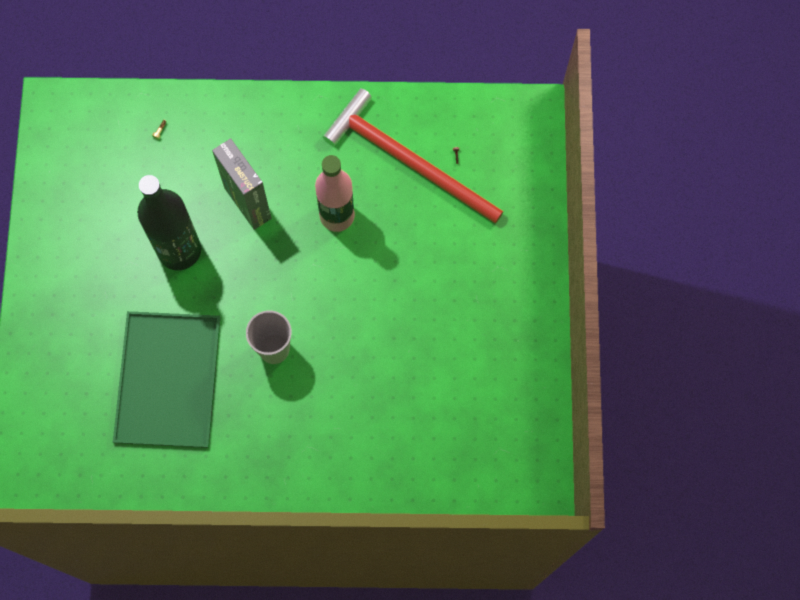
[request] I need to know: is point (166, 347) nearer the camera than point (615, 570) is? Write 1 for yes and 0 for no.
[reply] 1
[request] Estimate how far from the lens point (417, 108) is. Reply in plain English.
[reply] Point (417, 108) sits about 2.42 m away.
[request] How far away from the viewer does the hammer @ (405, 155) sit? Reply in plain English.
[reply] About 2.37 m from the camera.
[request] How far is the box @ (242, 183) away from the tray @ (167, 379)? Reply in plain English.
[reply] ~0.35 m
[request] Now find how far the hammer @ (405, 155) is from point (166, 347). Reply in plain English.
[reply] Best guess: 0.52 m.
